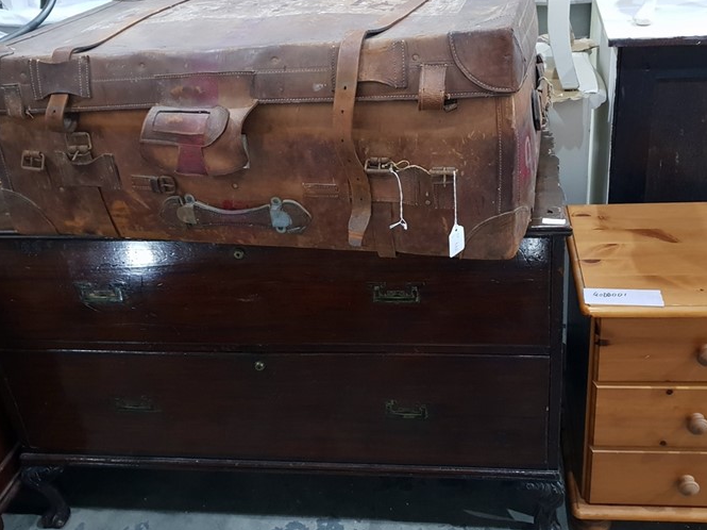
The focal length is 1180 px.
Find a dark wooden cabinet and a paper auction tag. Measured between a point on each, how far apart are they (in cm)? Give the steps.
Dark wooden cabinet: at (274, 352), depth ≈ 206.5 cm
Paper auction tag: at (623, 297), depth ≈ 195.9 cm
Gap in the image plane ≈ 60.0 cm
Depth gap = 206.5 - 195.9 = 10.6 cm
Straight-line distance = √(gap in the image plane² + depth gap²) = √(60.0² + 10.6²) = 60.9 cm
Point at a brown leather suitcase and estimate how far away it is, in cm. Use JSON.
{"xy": [276, 119], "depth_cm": 178.5}
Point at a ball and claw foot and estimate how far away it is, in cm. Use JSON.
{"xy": [48, 493], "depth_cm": 228.7}
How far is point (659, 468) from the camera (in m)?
2.11
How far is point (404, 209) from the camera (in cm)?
180.5
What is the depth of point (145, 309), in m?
2.05
